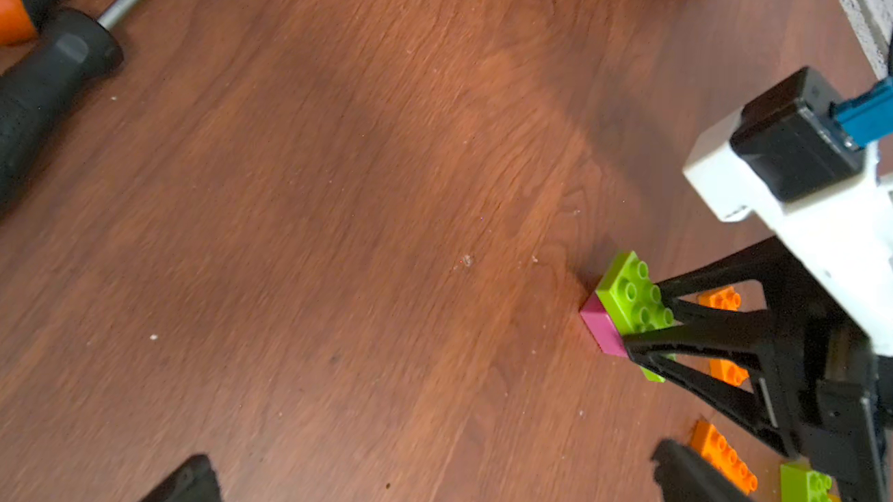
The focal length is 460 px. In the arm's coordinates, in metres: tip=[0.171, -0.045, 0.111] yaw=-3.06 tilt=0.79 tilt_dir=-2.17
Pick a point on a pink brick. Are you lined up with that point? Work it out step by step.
Pink brick: at (601, 327)
Going straight down, the gripper lands at: (303, 368)
Gap right in the picture ≈ 0.165 m
Gap up in the picture ≈ 0.004 m
Picture right, in the arm's axes = (cos(yaw), sin(yaw)) = (cos(-3.06), sin(-3.06)) = (-0.997, -0.082)
Picture up, in the arm's axes = (-sin(yaw), cos(yaw)) = (0.082, -0.997)
Move = gap right × picture right + gap up × picture up = 0.165 × (-0.997, -0.082) + 0.004 × (0.082, -0.997) = (-0.164, -0.018) m
Goal = tip + move = (0.171, -0.045) + (-0.164, -0.018) = (0.007, -0.063) m
Distance to move = √((-0.164)² + (-0.018)²) = 0.165 m
Lined up (within 0.02 m)? 0.165 ≥ 0.02, so no
